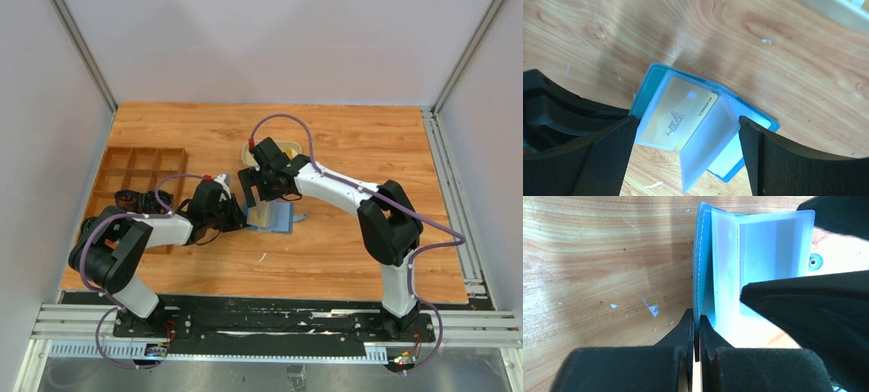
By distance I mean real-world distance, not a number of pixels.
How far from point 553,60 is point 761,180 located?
263mm

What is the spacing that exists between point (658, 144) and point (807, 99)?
0.557 ft

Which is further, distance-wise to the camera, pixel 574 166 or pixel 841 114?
pixel 841 114

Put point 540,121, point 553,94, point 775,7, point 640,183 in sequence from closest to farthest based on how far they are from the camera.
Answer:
point 540,121, point 553,94, point 775,7, point 640,183

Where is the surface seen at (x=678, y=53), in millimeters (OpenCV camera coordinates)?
(-17, -47, 191)

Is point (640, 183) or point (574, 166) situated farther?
point (640, 183)

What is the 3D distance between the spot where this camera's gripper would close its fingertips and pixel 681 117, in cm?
3.8

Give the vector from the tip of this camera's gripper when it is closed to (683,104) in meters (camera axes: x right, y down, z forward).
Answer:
(-0.005, -0.012, 0.029)

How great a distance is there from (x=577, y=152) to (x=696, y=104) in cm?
12.1

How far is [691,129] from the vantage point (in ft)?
0.650

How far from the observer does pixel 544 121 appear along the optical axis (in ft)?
0.338

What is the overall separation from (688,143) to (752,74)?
104 mm

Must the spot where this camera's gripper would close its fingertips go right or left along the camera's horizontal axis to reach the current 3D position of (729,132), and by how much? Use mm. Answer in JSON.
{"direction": "right", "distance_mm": 35}

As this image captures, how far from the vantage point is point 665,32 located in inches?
7.32

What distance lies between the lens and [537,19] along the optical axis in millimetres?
205

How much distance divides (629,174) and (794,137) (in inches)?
9.01

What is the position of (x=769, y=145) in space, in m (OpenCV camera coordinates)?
(0.038, 0.025, 0.088)

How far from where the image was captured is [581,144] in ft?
0.273

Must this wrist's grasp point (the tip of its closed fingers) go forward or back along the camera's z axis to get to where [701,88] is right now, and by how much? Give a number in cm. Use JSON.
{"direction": "forward", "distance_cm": 2.5}

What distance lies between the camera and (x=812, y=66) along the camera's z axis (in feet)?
0.569

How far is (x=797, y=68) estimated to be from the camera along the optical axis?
17.6cm

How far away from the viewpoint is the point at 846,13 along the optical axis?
0.488 feet

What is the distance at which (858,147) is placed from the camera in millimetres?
191

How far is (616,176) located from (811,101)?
194mm

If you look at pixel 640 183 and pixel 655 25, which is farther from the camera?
pixel 640 183

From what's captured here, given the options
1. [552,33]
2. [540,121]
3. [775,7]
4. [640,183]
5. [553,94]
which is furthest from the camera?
[640,183]

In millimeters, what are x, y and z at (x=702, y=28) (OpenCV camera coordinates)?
(8, -70, 179)
